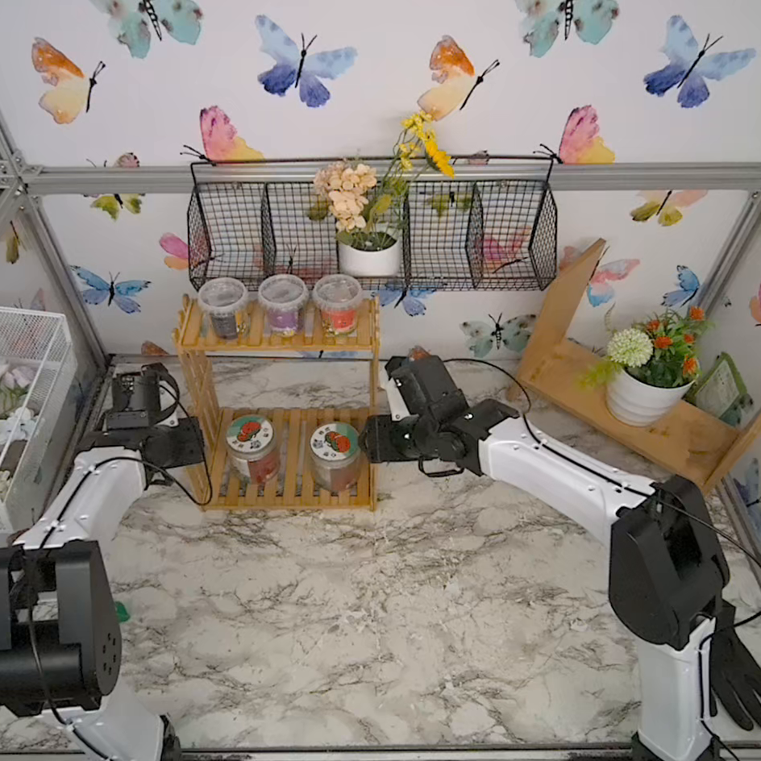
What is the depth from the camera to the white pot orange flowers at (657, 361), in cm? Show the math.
Actual size ≈ 14.0 cm
Edges: (625, 329), (689, 393)
Apparent size = √((689 - 625)² + (393 - 329)²) = 91 px
Focal length ≈ 610 px
Distance from the camera = focal length × actual size / apparent size = 610 × 14.0 / 91 = 93.8 cm
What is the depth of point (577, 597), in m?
0.922
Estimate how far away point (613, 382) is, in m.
0.988
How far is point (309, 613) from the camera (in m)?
0.905
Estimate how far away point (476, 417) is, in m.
0.691
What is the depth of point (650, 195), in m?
1.024
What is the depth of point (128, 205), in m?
1.016
